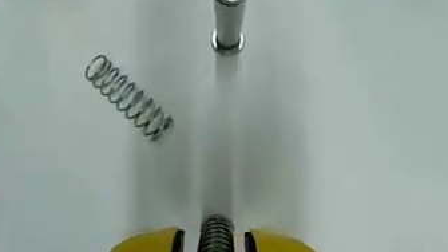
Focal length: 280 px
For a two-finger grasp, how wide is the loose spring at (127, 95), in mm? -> 19 mm
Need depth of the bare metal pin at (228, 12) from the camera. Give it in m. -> 0.098 m
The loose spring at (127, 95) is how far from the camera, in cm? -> 14.7 cm
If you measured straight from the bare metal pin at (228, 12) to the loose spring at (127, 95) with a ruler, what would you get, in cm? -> 7.5 cm
